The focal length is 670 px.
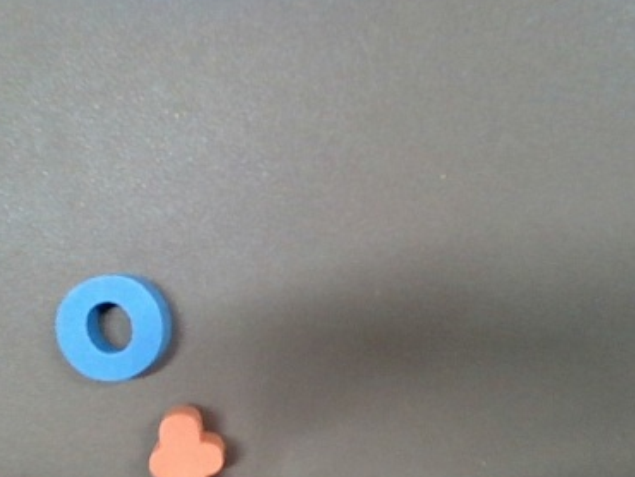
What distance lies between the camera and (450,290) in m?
0.15

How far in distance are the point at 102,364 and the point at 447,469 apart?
0.08 metres

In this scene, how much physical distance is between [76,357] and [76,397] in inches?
0.52

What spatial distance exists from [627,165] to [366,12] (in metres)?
0.07

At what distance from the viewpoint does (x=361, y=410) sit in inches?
6.06

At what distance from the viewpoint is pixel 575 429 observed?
154 millimetres

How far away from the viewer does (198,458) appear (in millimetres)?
143

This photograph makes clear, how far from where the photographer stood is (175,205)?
0.15 meters

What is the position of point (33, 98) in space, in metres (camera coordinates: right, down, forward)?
(-0.067, -0.033, 0.154)

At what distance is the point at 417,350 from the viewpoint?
0.15 m

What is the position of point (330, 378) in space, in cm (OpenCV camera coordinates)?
(0.3, 3.3, 15.4)

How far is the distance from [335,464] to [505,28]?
0.11m

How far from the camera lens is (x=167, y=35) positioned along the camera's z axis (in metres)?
0.15

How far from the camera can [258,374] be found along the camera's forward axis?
0.505 feet

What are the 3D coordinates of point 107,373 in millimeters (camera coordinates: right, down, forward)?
(-48, 31, 147)

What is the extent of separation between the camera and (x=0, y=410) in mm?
154

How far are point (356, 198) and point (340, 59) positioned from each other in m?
0.03

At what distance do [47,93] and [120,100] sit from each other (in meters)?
0.02
